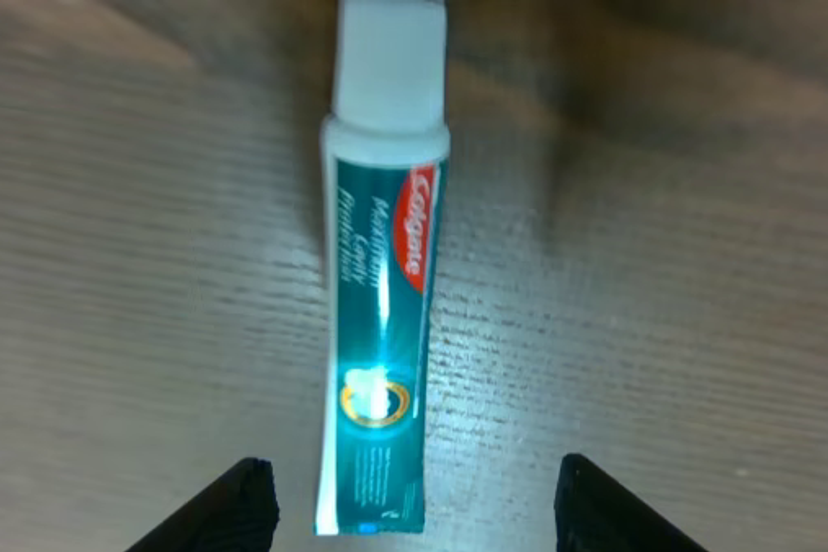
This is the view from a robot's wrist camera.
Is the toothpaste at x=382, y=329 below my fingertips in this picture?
No.
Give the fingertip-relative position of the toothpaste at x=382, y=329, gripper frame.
I'd say 2 mm to the left, 21 mm up and 20 mm forward.
